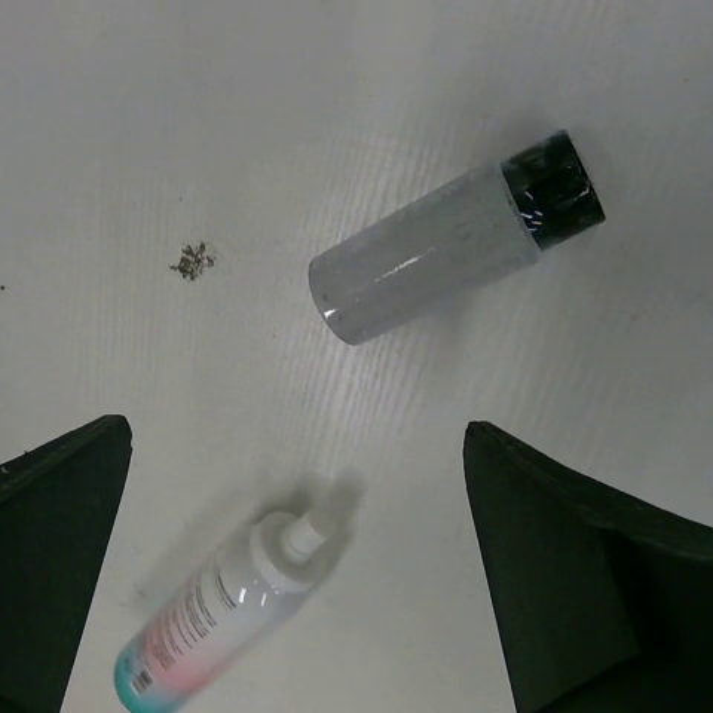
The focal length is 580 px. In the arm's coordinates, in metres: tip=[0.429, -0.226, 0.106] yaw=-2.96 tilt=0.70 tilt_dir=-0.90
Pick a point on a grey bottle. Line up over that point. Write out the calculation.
Grey bottle: at (440, 253)
Spot straight below the gripper: (384, 353)
Gap right in the image ≈ 0.025 m
Gap up in the image ≈ 0.041 m
Image right, in the arm's axes = (cos(yaw), sin(yaw)) = (cos(-2.96), sin(-2.96)) = (-0.984, -0.181)
Image up, in the arm's axes = (-sin(yaw), cos(yaw)) = (0.181, -0.984)
Move = gap right × image right + gap up × image up = 0.025 × (-0.984, -0.181) + 0.041 × (0.181, -0.984) = (-0.017, -0.045) m
New position = tip + move = (0.429, -0.226) + (-0.017, -0.045) = (0.412, -0.271) m
Distance to move = √((-0.017)² + (-0.045)²) = 0.048 m
Lined up before moving (within 0.02 m)? 0.048 ≥ 0.02, so no
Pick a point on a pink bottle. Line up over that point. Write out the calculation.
Pink bottle: at (225, 609)
Spot straight below the gripper: (384, 353)
Gap right in the image ≈ -0.053 m
Gap up in the image ≈ -0.108 m
Image right, in the arm's axes = (cos(yaw), sin(yaw)) = (cos(-2.96), sin(-2.96)) = (-0.984, -0.181)
Image up, in the arm's axes = (-sin(yaw), cos(yaw)) = (0.181, -0.984)
Move = gap right × image right + gap up × image up = -0.053 × (-0.984, -0.181) + (-0.108) × (0.181, -0.984) = (0.033, 0.116) m
New position = tip + move = (0.429, -0.226) + (0.033, 0.116) = (0.462, -0.110) m
Distance to move = √(0.033² + 0.116²) = 0.121 m
Lined up before moving (within 0.02 m)? 0.121 ≥ 0.02, so no
